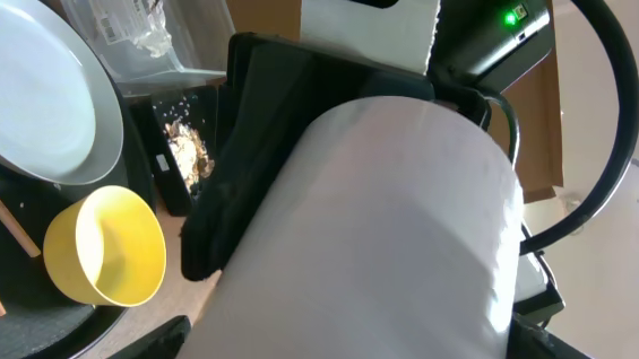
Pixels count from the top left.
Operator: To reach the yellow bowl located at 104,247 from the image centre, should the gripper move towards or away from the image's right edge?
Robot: away from
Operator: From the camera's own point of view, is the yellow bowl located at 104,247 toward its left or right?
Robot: left
